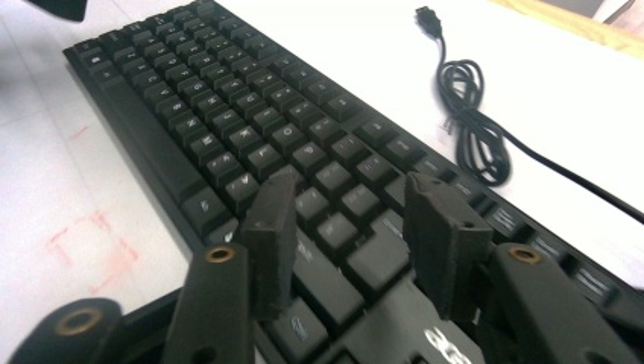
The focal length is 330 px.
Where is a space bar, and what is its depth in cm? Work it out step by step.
Position in the image: (179, 178)
Edges: (139, 148), (163, 131)
Span in pixels = sqrt((163 - 139)^2 + (148 - 131)^2) = 29 px
Real span: about 1.6 cm
Depth = focal length * real span / span in pixels = 330 * 1.6 / 29 = 18.2 cm
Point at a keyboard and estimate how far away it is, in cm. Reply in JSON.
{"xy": [227, 116], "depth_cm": 19.2}
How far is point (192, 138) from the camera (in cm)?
18.4
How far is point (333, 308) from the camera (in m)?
0.126
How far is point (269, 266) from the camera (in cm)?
7.4
